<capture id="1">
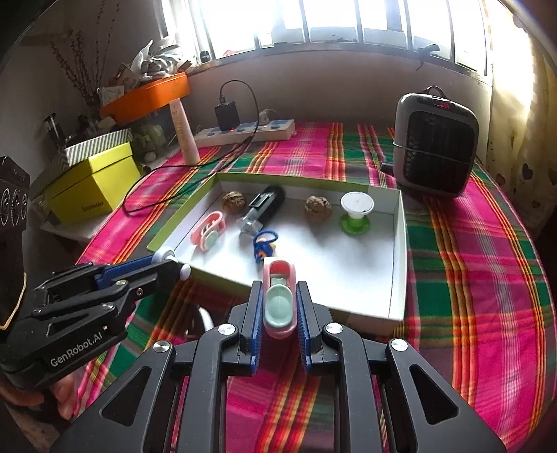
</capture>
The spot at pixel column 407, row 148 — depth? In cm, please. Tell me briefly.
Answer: About 21.2 centimetres from the camera.
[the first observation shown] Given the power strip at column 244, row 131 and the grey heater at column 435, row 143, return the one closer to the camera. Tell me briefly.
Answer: the grey heater
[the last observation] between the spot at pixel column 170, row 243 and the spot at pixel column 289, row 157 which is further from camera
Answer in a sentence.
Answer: The spot at pixel column 289, row 157 is the more distant one.
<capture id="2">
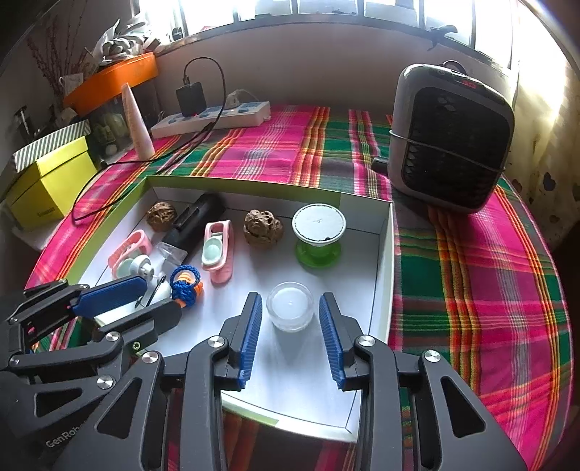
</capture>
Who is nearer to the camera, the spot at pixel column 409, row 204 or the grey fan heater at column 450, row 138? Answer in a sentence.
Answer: That's the grey fan heater at column 450, row 138.
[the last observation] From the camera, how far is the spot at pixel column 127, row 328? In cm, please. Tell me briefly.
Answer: Somewhere near 8.3 centimetres.
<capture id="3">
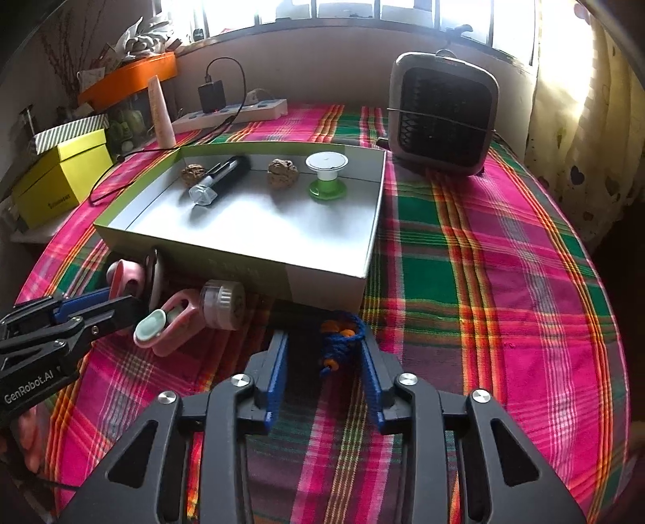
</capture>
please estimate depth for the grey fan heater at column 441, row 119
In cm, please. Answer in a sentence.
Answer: It's 19.3 centimetres away.
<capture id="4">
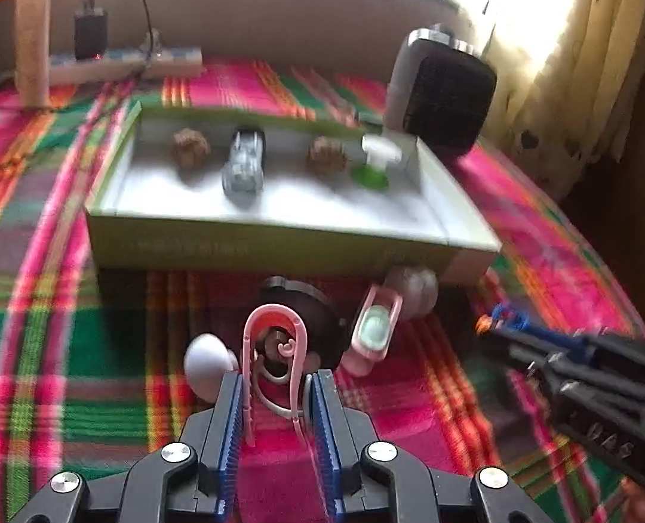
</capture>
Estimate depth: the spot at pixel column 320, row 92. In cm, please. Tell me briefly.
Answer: Approximately 47.1 centimetres.
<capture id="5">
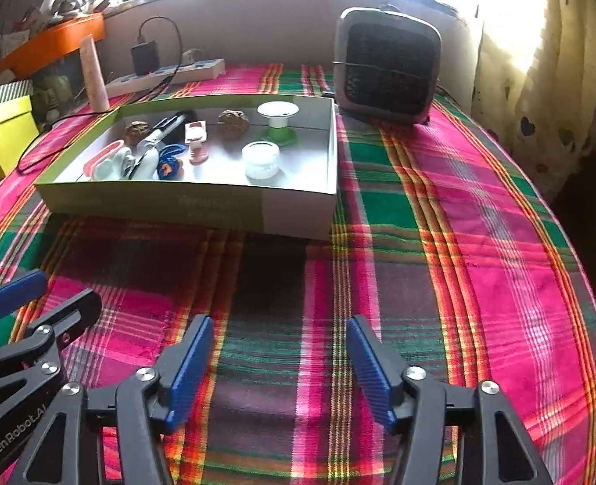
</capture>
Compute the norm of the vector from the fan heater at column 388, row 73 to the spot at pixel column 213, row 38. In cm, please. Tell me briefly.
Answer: 44.8 centimetres
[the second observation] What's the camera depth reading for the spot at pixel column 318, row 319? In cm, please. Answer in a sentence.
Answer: The spot at pixel column 318, row 319 sits about 13.2 centimetres away.
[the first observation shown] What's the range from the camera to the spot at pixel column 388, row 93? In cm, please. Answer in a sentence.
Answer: It's 40.6 centimetres away.
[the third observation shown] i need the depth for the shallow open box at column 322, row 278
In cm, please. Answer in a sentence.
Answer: It's 11.5 centimetres away.
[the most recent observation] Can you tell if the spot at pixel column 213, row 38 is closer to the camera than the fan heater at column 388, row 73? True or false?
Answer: False
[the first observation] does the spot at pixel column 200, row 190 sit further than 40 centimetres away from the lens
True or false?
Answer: False
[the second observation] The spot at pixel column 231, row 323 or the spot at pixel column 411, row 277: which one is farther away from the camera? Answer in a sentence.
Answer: The spot at pixel column 411, row 277 is the farther one.
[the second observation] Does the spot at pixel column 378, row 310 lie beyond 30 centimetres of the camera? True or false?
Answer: False
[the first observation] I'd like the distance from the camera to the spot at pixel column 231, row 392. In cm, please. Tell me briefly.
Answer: About 12.7 centimetres.
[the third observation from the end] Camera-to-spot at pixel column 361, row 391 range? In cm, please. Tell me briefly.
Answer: Maybe 11.0 centimetres.
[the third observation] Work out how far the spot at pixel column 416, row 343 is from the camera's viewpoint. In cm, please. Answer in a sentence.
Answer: Its depth is about 12.4 centimetres.
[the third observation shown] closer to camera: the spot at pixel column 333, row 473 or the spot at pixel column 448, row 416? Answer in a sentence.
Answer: Pretty sure it's the spot at pixel column 448, row 416.
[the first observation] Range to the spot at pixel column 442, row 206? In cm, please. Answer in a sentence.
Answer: Its depth is about 22.2 centimetres.
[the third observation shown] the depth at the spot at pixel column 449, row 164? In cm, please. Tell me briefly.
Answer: 22.4 centimetres or so.
